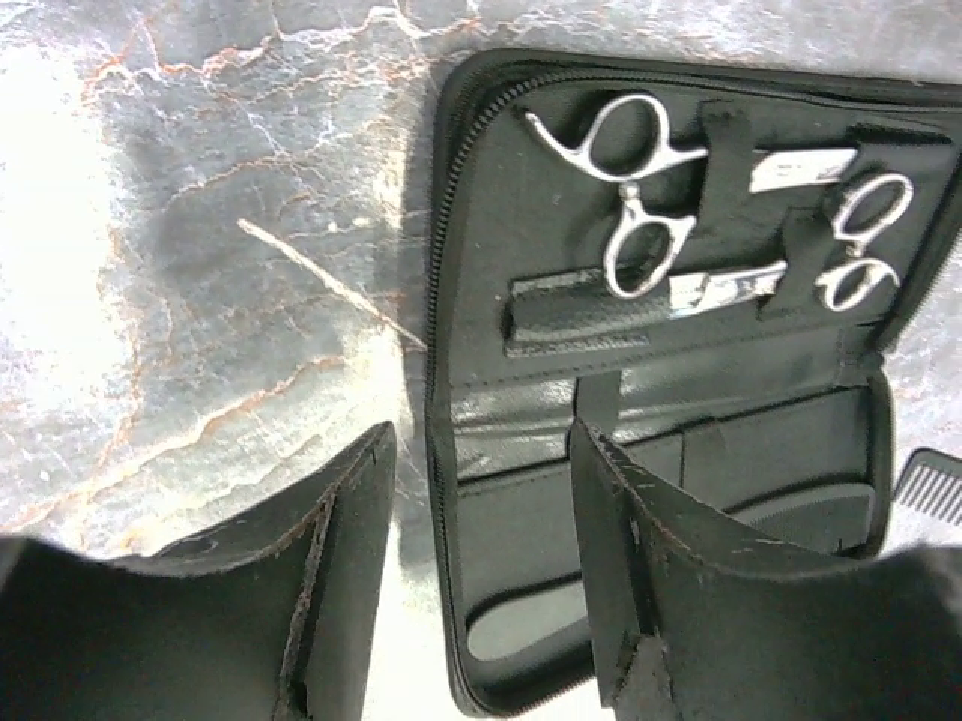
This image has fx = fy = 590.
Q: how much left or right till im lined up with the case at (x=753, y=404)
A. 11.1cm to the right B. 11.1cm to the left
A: A. 11.1cm to the right
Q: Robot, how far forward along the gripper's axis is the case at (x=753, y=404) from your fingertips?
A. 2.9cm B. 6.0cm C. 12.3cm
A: B. 6.0cm
